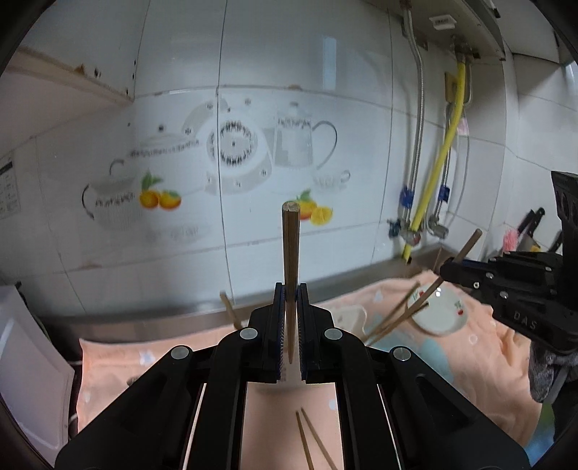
Which of the two, point (442, 268) or point (129, 194), is further from the camera? -> point (129, 194)
Based on this photo, what's the distance between point (129, 194) and point (258, 132) in inches? -> 8.4
how far apart point (442, 268) and point (199, 196)
[inches] -> 12.4
How far back from the lens is point (466, 206) in inches? -> 20.1
is point (199, 196) behind point (334, 191) depth-wise -> Nope
How far away does point (401, 211) sit from the point where this was shot in inches? -> 18.6
What's the distance to point (258, 132) from the camera position in inches? -> 11.8
Can you estimate how far point (334, 191) is from point (401, 211) in inches? -> 7.7
